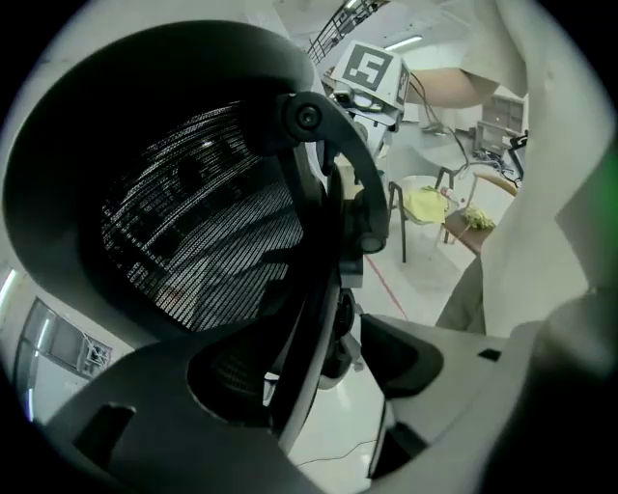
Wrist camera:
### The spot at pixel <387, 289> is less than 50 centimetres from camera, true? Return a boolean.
False

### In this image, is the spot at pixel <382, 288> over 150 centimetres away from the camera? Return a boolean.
False

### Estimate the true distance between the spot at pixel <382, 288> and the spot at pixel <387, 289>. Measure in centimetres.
3.9 centimetres

